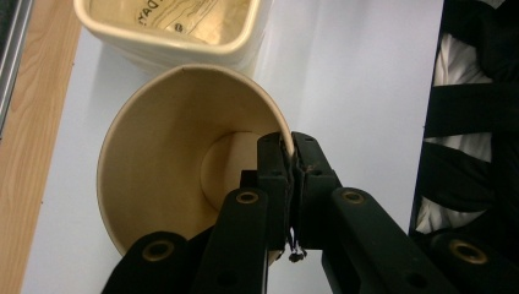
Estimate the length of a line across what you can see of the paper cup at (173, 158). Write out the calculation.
Real size ≈ 7.6 cm
Edges: (104, 221), (256, 84)
Size in pixels = √((256 − 104)² + (221 − 84)²) = 205 px
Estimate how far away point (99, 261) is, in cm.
36.2
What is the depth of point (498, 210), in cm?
33.3
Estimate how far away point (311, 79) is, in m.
0.369
